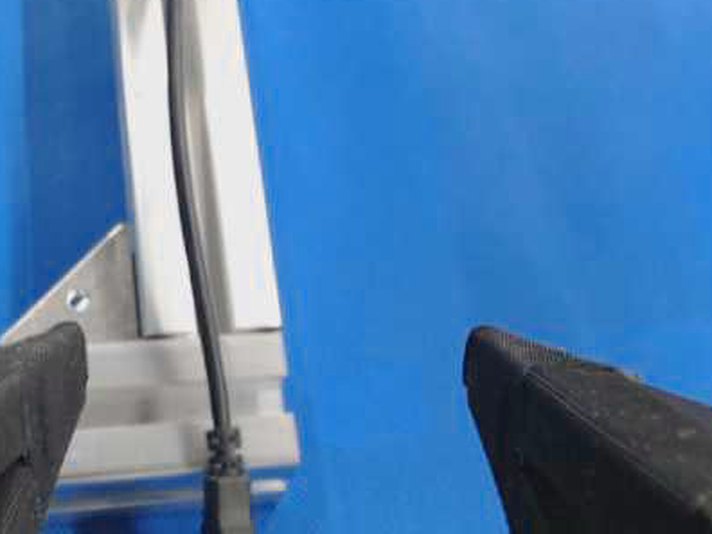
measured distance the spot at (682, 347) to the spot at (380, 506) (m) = 0.085
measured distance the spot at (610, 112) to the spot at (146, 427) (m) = 0.160
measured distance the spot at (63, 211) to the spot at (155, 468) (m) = 0.078
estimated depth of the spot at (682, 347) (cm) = 27.7
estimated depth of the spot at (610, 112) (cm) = 30.8
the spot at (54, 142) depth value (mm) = 269
